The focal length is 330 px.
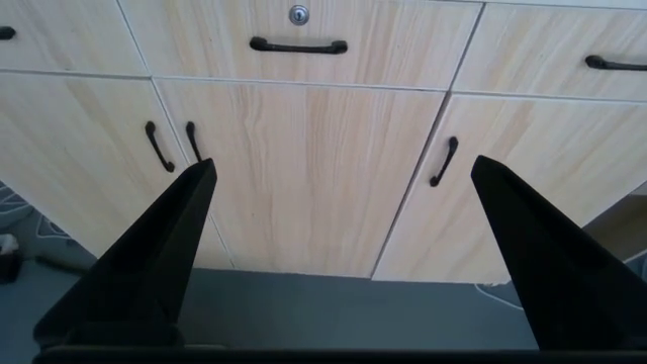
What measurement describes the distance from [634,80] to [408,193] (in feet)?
1.31

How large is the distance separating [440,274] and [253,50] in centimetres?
95.2

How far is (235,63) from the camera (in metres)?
0.48

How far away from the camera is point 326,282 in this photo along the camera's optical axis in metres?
1.11

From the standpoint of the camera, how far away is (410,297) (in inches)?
43.01

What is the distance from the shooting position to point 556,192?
0.70 m

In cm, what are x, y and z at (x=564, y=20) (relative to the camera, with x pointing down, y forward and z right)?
(-20.3, 40.1, 30.4)

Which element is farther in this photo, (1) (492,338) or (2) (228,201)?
(1) (492,338)

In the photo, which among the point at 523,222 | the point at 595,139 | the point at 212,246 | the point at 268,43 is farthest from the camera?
the point at 212,246

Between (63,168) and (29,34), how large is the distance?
357 millimetres

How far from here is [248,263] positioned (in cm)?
108.5

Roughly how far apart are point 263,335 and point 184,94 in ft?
2.60

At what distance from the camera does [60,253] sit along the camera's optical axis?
117.0 cm

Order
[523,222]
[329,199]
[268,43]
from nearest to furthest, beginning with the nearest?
[523,222]
[268,43]
[329,199]

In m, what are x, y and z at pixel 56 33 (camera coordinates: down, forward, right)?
(-0.201, 0.434, -0.353)

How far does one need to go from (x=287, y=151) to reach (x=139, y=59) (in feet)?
0.94

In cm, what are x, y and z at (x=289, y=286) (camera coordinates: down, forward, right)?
(34.5, 110.3, -10.4)

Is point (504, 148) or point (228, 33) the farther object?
point (504, 148)

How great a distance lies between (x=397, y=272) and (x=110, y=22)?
994mm

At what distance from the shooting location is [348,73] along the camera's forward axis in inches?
19.41

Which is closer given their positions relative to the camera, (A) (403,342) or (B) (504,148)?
(B) (504,148)

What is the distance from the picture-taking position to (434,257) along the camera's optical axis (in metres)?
0.99

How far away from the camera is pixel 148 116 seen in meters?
0.56
